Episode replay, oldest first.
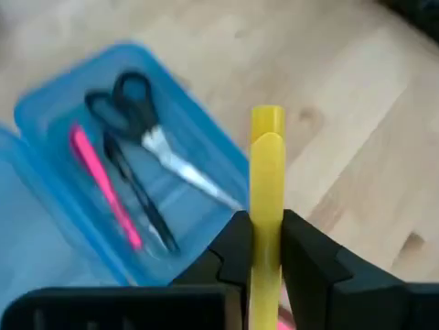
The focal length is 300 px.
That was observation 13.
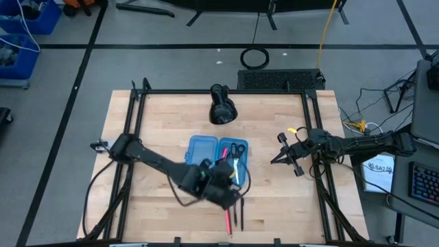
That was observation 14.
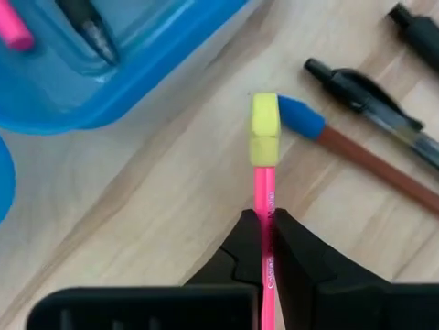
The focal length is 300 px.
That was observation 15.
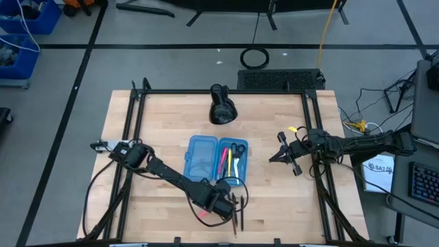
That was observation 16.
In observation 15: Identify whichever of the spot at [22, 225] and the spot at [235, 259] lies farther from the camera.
the spot at [22, 225]

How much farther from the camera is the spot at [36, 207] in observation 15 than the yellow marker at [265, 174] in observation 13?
3.3 centimetres

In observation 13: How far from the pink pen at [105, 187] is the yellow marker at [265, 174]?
about 21.5 centimetres

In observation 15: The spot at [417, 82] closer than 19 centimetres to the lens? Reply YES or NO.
YES

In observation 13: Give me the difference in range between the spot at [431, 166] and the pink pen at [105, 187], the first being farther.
about 5.6 centimetres

